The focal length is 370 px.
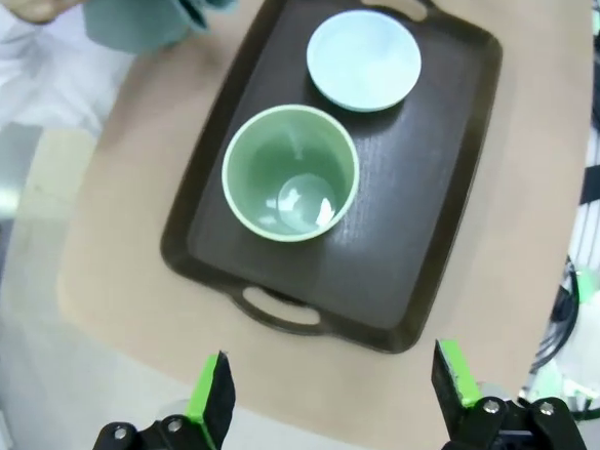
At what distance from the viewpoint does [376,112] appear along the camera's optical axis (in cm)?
39.0

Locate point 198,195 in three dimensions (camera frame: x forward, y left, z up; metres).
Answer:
(0.393, 0.110, 0.033)

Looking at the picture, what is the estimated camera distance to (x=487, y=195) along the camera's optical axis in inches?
14.92

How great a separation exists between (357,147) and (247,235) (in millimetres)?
150

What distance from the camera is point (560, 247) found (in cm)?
37.2

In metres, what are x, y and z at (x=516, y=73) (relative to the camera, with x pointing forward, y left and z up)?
(0.387, -0.270, 0.196)

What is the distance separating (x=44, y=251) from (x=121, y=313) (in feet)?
3.893

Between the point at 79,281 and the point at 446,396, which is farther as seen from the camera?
the point at 79,281

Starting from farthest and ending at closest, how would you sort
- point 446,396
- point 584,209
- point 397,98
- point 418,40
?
point 584,209
point 418,40
point 397,98
point 446,396

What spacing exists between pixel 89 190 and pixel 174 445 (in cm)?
40.8

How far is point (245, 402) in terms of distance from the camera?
1.230 ft

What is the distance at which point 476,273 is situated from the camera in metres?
0.373

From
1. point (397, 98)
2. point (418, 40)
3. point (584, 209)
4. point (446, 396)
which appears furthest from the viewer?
point (584, 209)

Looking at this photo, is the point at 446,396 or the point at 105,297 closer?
the point at 446,396

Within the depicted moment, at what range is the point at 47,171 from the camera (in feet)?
4.181

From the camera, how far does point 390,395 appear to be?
36.6 centimetres

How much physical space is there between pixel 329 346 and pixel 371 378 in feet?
0.193

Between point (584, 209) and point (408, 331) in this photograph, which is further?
point (584, 209)

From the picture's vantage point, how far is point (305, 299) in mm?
378

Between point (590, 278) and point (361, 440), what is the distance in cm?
47.7

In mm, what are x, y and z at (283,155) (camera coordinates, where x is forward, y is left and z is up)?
(324, 15, 62)

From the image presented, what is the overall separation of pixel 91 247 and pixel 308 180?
10.64 inches

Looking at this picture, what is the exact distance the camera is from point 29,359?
1.214 m
